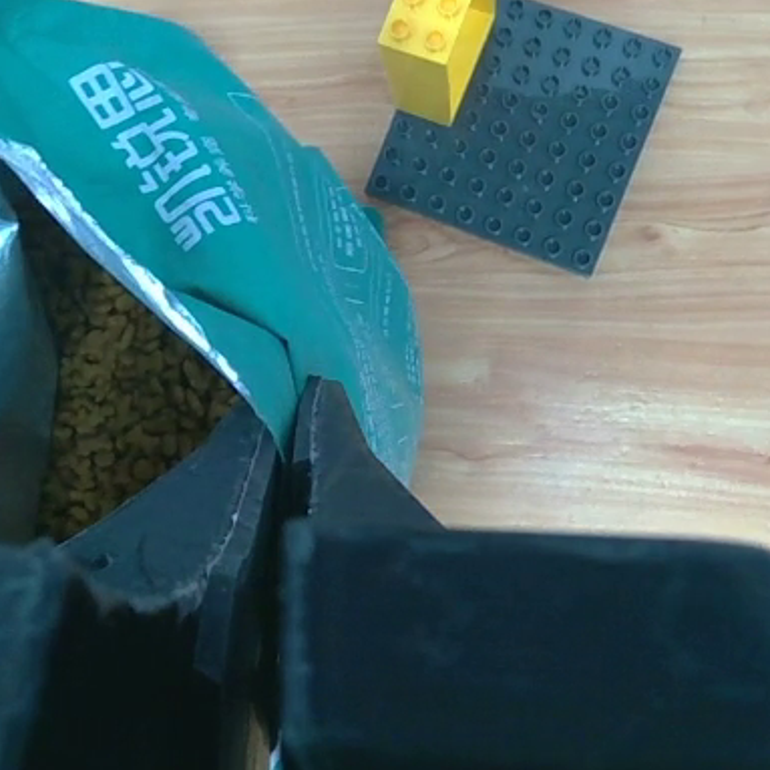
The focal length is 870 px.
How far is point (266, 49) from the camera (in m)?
0.494
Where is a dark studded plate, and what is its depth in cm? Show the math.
Pixel: (513, 173)
Opposite edges: (480, 237), (564, 11)
Size in the image = sqrt((564 - 480)**2 + (237 - 11)**2) = 241 px
Actual size ~ 12.8 cm
Distance = focal length * actual size / size in the image = 870 * 12.8 / 241 = 46.2 cm
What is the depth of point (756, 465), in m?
0.434
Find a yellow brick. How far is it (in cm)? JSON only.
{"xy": [437, 27], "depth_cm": 36.7}
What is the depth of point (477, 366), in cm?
46.2
